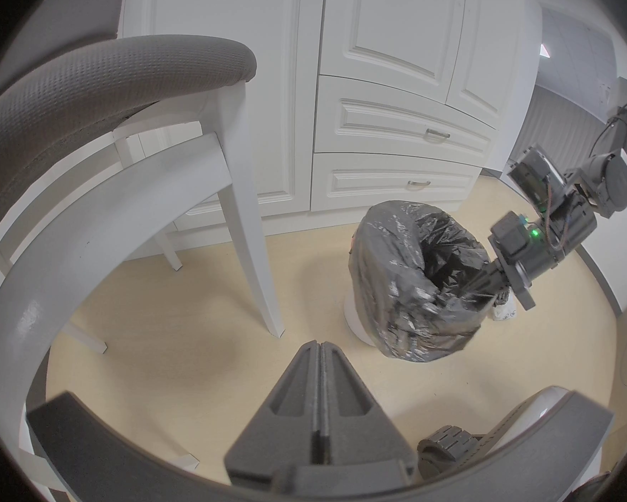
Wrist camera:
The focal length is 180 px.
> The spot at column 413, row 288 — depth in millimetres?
About 180 millimetres
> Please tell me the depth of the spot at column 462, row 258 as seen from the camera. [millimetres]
About 231 millimetres
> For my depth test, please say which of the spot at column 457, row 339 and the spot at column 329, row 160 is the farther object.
The spot at column 329, row 160
